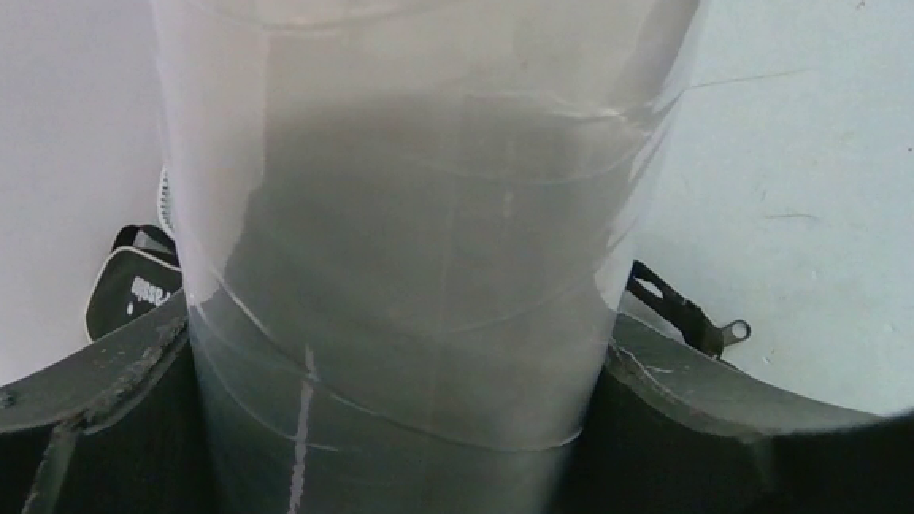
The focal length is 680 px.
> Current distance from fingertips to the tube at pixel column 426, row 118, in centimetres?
Looks like 9.5 cm.
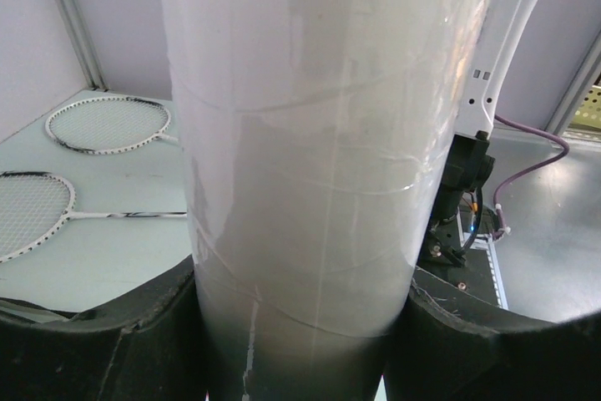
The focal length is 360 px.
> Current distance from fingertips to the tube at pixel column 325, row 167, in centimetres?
Looks like 9.4 cm.
